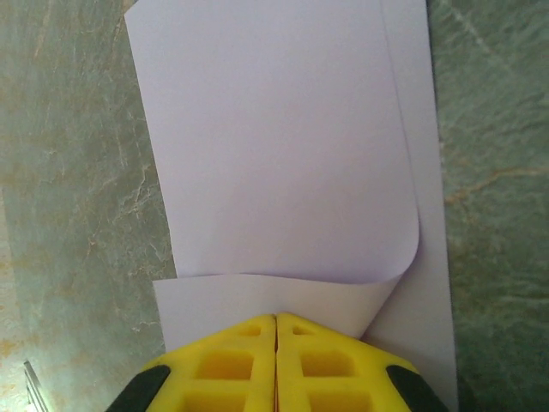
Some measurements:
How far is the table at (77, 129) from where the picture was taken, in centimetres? ~21.2 centimetres.
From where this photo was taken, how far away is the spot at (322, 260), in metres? ~0.084 metres.
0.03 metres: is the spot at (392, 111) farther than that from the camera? Yep.
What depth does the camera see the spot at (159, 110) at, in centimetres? ~13.3 centimetres.
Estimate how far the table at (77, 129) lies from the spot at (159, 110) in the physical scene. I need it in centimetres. ~11.4 centimetres.
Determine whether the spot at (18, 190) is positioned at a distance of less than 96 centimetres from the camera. Yep.
